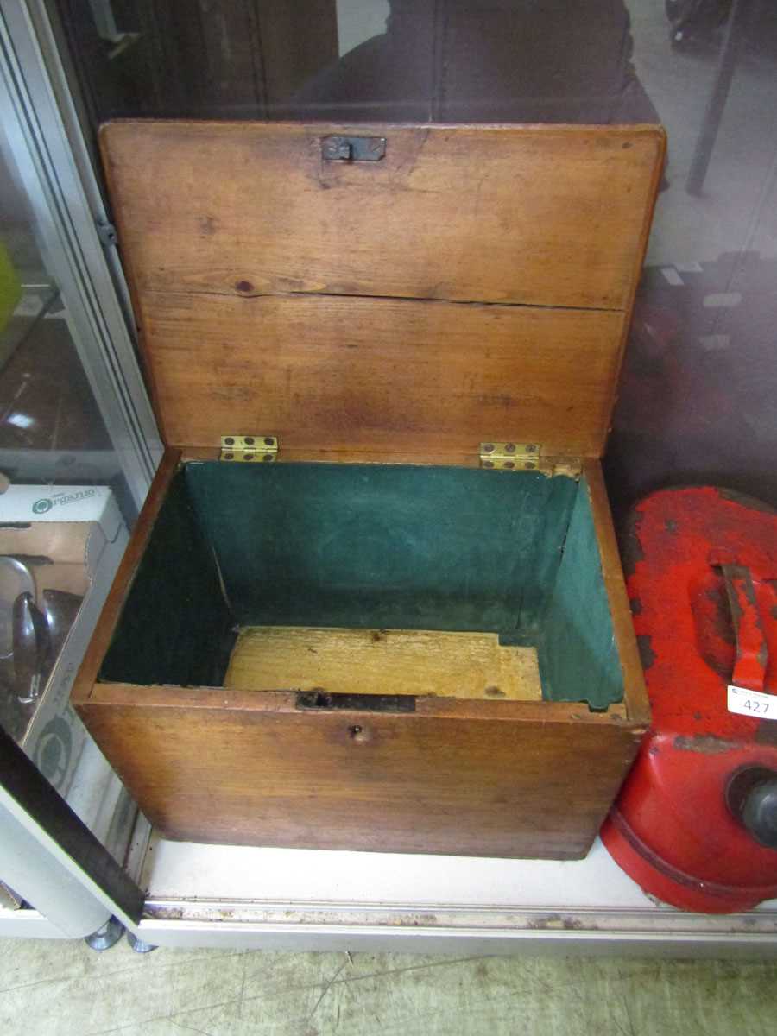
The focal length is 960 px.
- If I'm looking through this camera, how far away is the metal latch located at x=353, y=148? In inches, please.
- 30.3 inches
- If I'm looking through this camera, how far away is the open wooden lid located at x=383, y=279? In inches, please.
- 32.8 inches
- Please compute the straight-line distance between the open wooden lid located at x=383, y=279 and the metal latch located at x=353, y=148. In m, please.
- 0.111 metres
